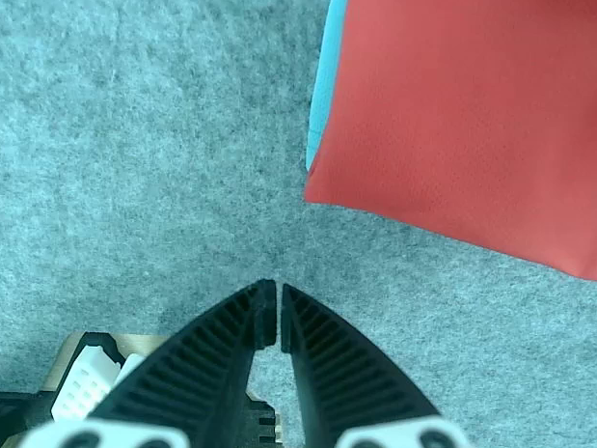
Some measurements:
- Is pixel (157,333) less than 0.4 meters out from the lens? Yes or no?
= Yes.
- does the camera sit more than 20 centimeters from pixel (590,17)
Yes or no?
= No.
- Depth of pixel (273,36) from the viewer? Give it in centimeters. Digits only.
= 18.1
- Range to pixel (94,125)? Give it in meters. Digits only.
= 0.203
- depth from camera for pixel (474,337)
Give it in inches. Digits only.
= 9.7
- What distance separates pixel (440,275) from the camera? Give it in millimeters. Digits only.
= 229
